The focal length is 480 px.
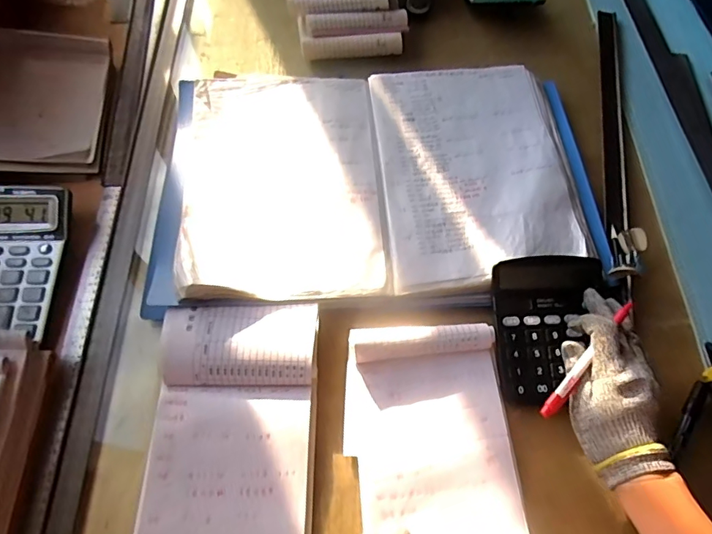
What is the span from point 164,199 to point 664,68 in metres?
0.69

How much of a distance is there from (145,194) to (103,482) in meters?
0.31

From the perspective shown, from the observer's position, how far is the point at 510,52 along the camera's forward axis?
0.68 meters

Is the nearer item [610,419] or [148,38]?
[610,419]

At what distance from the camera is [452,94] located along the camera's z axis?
0.60 meters

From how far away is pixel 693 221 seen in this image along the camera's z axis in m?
0.54

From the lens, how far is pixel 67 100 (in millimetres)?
625

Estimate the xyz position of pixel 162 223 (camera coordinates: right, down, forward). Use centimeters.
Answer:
(-20.4, -4.6, 53.1)

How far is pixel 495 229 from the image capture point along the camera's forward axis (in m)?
0.51

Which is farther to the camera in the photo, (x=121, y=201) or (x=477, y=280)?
(x=121, y=201)

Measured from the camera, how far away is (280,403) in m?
0.45

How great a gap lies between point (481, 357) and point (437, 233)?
142mm

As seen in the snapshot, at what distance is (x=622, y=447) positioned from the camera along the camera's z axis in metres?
0.37

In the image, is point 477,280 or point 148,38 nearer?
point 477,280

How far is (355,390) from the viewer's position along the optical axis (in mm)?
456

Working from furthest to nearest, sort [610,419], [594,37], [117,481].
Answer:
[594,37] > [117,481] > [610,419]

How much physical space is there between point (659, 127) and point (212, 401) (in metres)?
0.64

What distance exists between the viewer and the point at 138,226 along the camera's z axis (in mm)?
564

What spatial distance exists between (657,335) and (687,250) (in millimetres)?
111

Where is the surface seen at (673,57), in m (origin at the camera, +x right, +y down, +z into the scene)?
(0.467, -0.309, 0.662)

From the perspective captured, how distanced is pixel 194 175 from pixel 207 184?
0.02 metres

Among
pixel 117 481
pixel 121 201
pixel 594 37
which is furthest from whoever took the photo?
pixel 594 37

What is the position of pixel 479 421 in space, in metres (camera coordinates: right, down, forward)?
(0.115, 0.143, 0.434)
